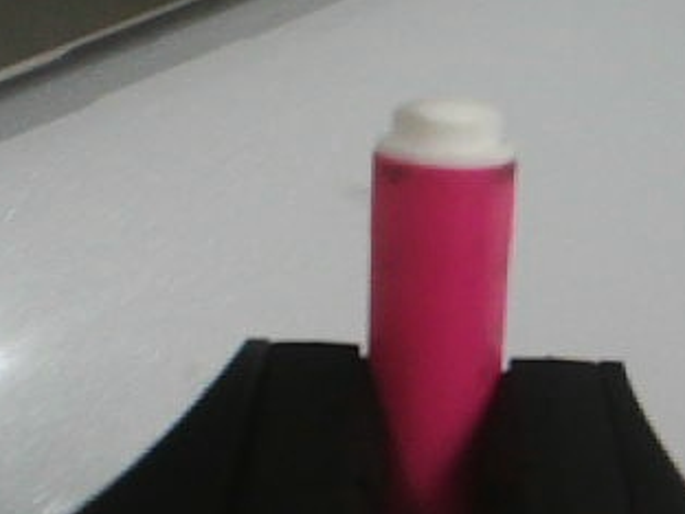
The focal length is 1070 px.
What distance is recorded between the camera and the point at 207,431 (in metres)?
0.099

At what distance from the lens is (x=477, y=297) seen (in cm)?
10.6

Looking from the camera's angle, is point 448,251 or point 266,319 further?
point 266,319

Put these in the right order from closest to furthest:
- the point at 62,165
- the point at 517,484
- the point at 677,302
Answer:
the point at 517,484
the point at 677,302
the point at 62,165

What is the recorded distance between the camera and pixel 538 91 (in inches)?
13.84

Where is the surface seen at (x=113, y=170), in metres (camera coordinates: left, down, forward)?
(0.071, -0.027, 0.342)

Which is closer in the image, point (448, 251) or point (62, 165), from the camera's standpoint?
point (448, 251)

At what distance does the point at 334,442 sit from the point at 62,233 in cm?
24.7

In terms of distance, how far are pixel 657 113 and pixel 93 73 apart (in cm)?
18.5

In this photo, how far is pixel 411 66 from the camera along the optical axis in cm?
35.6

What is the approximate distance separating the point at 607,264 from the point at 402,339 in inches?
9.00

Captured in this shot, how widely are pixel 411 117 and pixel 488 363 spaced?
0.026m

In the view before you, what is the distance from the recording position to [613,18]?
363mm

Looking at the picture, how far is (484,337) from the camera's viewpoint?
10.8 cm

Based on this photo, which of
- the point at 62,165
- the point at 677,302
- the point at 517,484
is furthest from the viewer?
the point at 62,165

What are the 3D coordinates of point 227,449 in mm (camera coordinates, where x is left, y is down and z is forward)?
(10, 17, 96)

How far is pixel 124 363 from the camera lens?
1.034 ft

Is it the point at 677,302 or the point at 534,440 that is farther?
the point at 677,302

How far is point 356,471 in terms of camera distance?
97mm

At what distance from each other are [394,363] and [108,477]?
0.209 m

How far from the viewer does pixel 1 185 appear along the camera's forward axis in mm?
341

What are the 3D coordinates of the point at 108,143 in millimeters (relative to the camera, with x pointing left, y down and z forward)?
(73, -36, 346)
